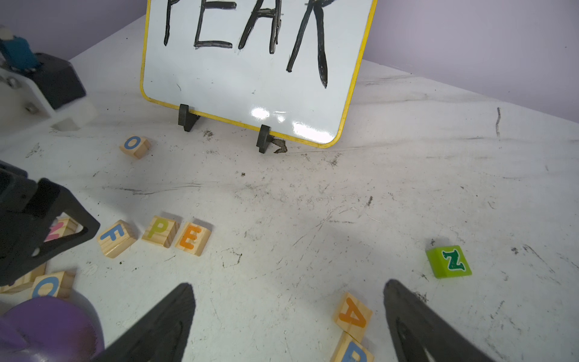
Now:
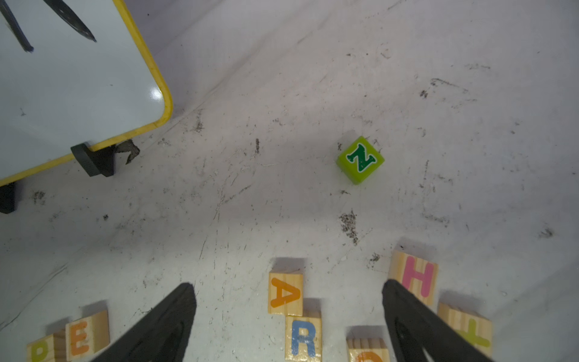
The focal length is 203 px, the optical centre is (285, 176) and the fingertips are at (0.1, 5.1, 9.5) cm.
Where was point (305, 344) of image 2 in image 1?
out of view
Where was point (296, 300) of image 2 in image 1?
[360, 327]
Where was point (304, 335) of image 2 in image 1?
[355, 358]
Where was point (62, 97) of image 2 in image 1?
[281, 99]
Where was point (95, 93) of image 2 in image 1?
[300, 108]
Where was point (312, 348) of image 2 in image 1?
out of view
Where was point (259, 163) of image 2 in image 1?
[366, 213]
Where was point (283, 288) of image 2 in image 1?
[353, 310]
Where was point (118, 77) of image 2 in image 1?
[320, 109]
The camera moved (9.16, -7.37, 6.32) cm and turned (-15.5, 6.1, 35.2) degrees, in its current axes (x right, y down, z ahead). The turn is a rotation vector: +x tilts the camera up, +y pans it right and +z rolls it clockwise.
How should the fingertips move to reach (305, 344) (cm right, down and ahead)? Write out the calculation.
Match in image 1: out of view, so can't triangulate
Depth ≈ 16.1 cm
Right of the camera ≈ 1.5 cm
Down from the camera ≈ 12.4 cm
Offset = (right, down, depth) - fingertips = (1.5, 12.4, 16.1) - (0.1, 5.1, 9.5) = (1.4, 7.3, 6.6) cm
Between the fingers? no
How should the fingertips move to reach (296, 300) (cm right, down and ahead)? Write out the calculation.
Match in image 1: (360, 327)
Lens distortion: small
Without the rotation = (360, 327) rotated by (15.5, -6.1, -35.2) degrees = (377, 202)
Shift in y = 202 - 300 = -98 px
Pixels from centre = 202 - 176 = 26 px
Depth = (focal length × move down - pixels from centre × move ahead) / shift = (203 × (-7.37) - 26 × 6.32) / (-98) = (-1496.11 - 164.32) / (-98) = -1660.43 / (-98) = 16.9 cm
Right of the camera ≈ 0.9 cm
Down from the camera ≈ 9.6 cm
Offset = (right, down, depth) - fingertips = (0.9, 9.6, 16.9) - (0.1, 5.1, 9.5) = (0.8, 4.5, 7.4) cm
Between the fingers? no
